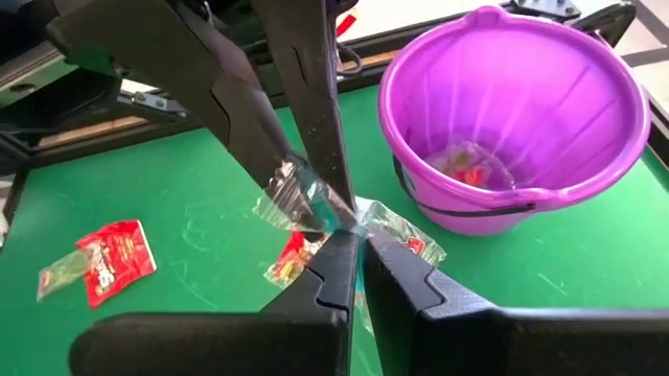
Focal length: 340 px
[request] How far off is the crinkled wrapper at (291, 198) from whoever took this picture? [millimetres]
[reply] 92 mm
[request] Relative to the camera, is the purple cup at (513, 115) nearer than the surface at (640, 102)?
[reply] no
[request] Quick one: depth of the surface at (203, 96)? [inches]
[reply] 3.4 in
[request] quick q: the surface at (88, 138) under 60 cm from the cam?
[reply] yes
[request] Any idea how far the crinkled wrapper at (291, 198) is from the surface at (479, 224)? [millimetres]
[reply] 222 mm
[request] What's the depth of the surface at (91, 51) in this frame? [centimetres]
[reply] 7.8 cm
